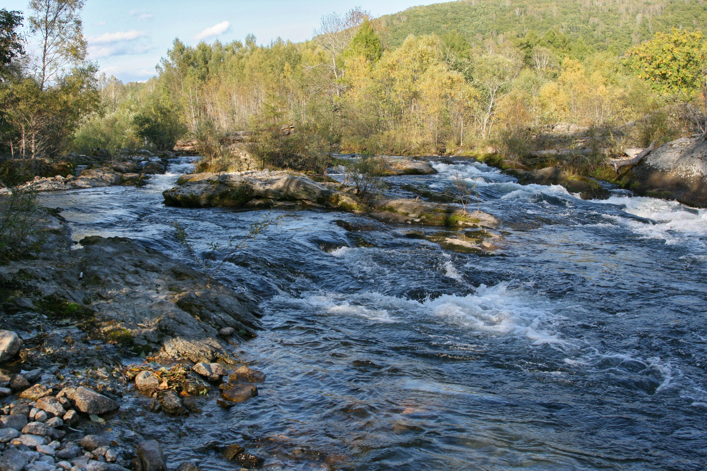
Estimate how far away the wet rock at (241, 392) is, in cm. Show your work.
Endpoints: (224, 398), (256, 386)
Real span ~ 32.1 cm
Span in pixels = sqrt((256 - 224)**2 + (398 - 386)**2) = 34 px
Focal length ~ 430 px
Depth = focal length * real span / span in pixels = 430 * 32.1 / 34 = 406.0 cm
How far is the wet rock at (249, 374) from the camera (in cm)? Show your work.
Endpoints: (228, 375), (265, 376)
Real span ~ 36.9 cm
Span in pixels = sqrt((265 - 228)**2 + (376 - 375)**2) = 37 px
Depth = focal length * real span / span in pixels = 430 * 36.9 / 37 = 428.8 cm
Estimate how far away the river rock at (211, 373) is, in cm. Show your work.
Endpoints: (195, 364), (221, 378)
Real span ~ 29.0 cm
Span in pixels = sqrt((221 - 195)**2 + (378 - 364)**2) = 30 px
Depth = focal length * real span / span in pixels = 430 * 29.0 / 30 = 415.7 cm
